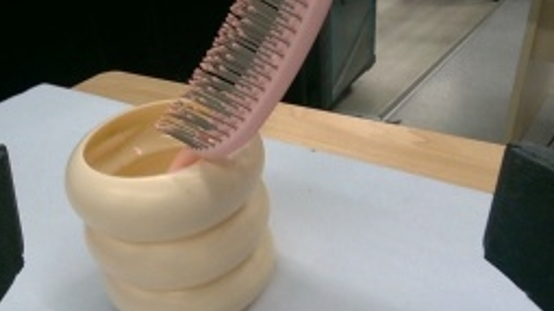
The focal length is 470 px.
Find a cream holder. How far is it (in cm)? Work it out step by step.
Location: (179, 244)
Edge pixels: (85, 225), (268, 206)
Apparent size = √((268 - 85)² + (225 - 206)²) = 184 px
Actual size ≈ 9.3 cm
Distance from the camera = focal length · actual size / apparent size = 470 · 9.3 / 184 = 23.8 cm
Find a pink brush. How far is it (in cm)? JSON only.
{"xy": [240, 81], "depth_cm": 18.5}
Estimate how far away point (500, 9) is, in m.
2.711
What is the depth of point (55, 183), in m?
0.404
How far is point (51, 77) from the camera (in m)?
1.353
